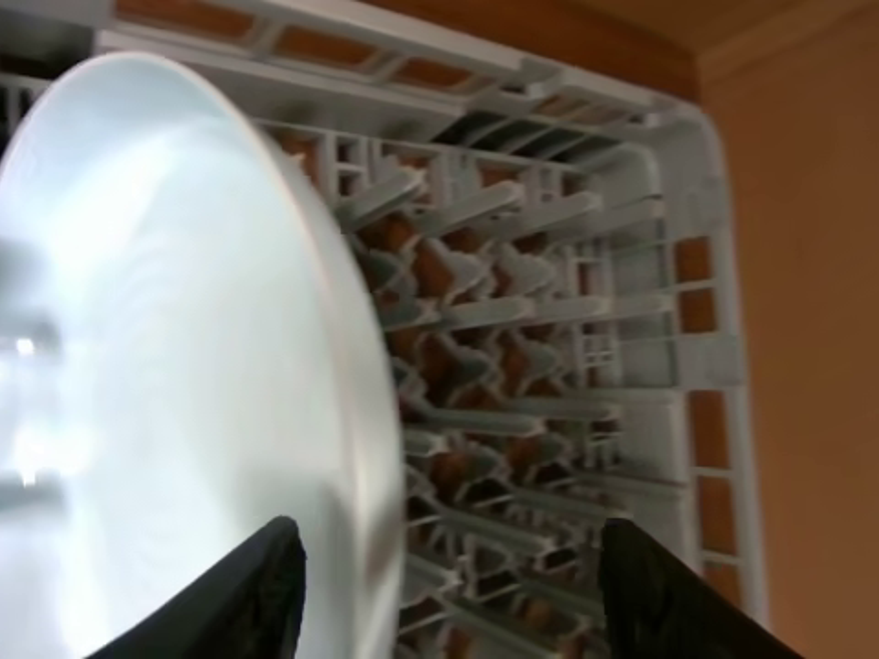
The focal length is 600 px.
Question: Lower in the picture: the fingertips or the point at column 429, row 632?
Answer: In the picture, the point at column 429, row 632 appears lower than the fingertips.

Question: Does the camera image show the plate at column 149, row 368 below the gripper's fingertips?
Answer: No.

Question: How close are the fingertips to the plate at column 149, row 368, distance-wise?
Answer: The gap between the jaw tips and the plate at column 149, row 368 is about 0.117 metres.

